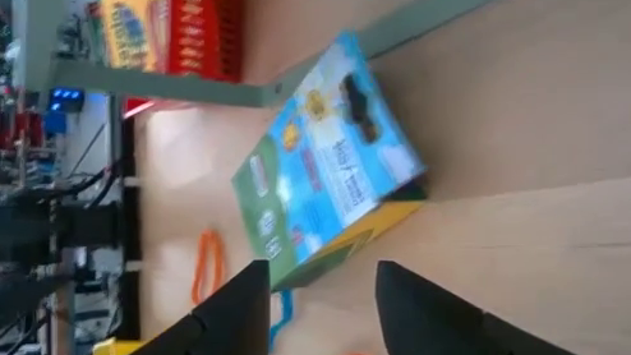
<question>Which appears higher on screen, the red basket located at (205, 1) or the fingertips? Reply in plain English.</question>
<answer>In the frame, the red basket located at (205, 1) appears higher than the fingertips.</answer>
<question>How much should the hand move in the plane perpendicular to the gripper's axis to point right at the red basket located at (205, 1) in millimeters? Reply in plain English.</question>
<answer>About 68 millimeters to the left and 88 millimeters up.</answer>
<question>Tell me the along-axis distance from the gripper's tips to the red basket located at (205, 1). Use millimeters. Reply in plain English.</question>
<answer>Estimated 213 millimeters.</answer>
